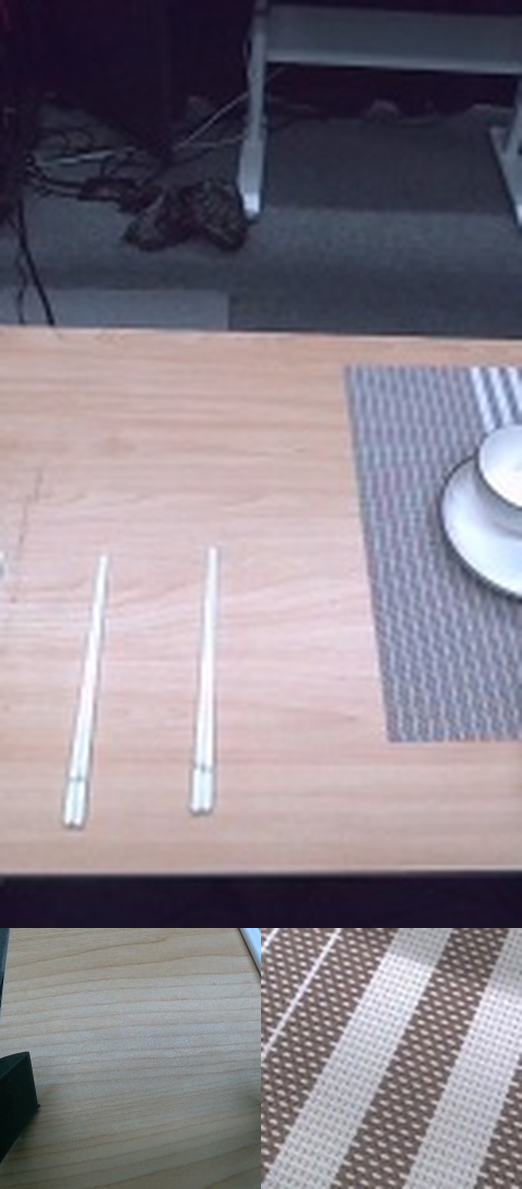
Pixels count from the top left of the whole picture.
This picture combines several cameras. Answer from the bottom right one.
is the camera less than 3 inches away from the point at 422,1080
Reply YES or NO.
NO

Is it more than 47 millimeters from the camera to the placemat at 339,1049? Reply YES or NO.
YES

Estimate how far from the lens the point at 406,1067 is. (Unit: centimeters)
~11.3 centimeters

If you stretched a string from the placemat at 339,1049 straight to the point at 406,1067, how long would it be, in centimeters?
~1.4 centimeters

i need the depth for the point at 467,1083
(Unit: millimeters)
~112 millimeters

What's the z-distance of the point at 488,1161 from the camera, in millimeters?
~105 millimeters

